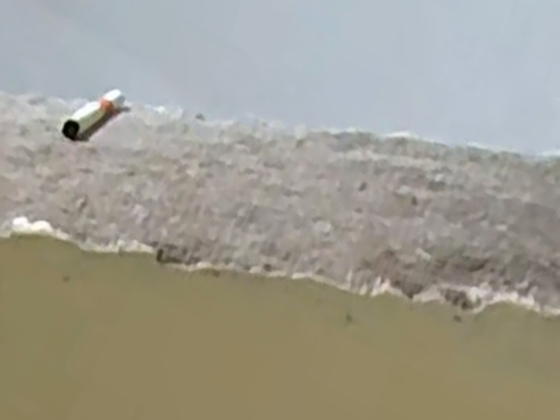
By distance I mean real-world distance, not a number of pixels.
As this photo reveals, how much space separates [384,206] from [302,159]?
0.166 feet

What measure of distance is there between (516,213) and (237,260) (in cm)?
10.3

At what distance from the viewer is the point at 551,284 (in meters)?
0.335

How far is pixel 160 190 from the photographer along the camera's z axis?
39.5cm

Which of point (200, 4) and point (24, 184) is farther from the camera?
point (200, 4)

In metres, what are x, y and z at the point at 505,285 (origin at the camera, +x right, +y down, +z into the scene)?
(0.073, 0.024, 0.335)

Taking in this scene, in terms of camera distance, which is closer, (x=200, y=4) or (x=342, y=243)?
(x=342, y=243)

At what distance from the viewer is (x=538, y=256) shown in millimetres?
348

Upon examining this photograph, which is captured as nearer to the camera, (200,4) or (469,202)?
(469,202)

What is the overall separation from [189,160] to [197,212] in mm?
39

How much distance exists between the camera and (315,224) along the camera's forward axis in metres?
0.371

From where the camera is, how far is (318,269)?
1.138 ft

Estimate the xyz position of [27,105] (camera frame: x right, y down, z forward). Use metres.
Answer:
(-0.120, -0.050, 0.483)

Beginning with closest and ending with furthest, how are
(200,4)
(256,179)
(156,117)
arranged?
(256,179) → (156,117) → (200,4)

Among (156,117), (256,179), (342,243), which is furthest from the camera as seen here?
(156,117)

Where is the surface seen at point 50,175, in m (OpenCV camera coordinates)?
(-0.092, -0.014, 0.408)

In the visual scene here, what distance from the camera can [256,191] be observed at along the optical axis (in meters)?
0.391

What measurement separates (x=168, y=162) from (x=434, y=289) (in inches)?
5.12

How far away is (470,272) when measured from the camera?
1.132 ft

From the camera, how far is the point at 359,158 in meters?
0.421

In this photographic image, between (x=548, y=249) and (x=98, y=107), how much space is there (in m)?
0.210

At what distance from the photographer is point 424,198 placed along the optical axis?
0.387m
